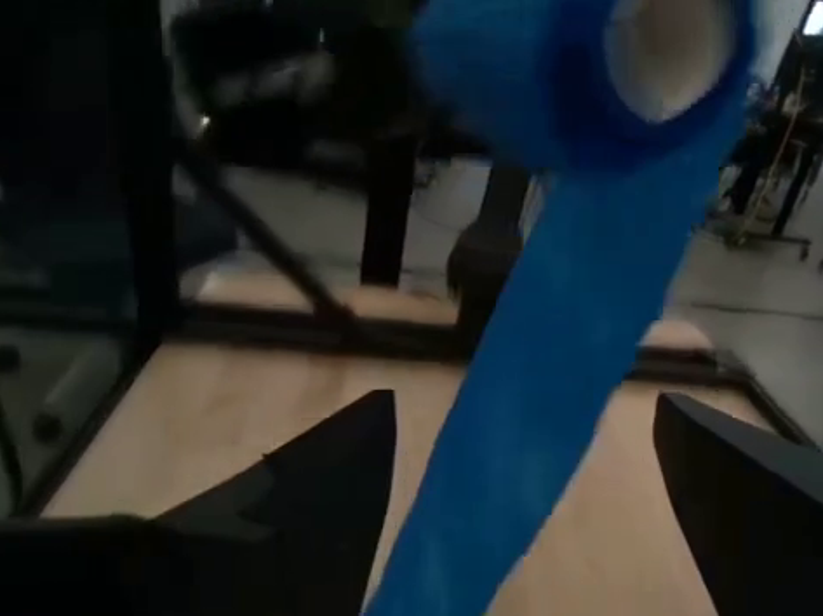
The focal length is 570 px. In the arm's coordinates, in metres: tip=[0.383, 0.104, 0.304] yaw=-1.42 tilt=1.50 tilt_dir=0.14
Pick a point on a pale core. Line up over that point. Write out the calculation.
Pale core: pixel (674, 35)
Where the gripper would land: (527, 411)
Offset right in the picture ≈ 0.013 m
Offset up in the picture ≈ 0.010 m
Picture right, in the arm's axes = (cos(yaw), sin(yaw)) = (cos(-1.42), sin(-1.42)) = (0.150, -0.989)
Picture up, in the arm's axes = (-sin(yaw), cos(yaw)) = (0.989, 0.150)
Move = offset right × picture right + offset up × picture up = 0.013 × (0.150, -0.989) + 0.010 × (0.989, 0.150) = (0.012, -0.011) m
New position = tip + move = (0.383, 0.104) + (0.012, -0.011) = (0.395, 0.093) m
Distance to move = √(0.012² + (-0.011)²) = 0.016 m
Lined up before the move (within 0.02 m)? 0.016 < 0.02, so yes
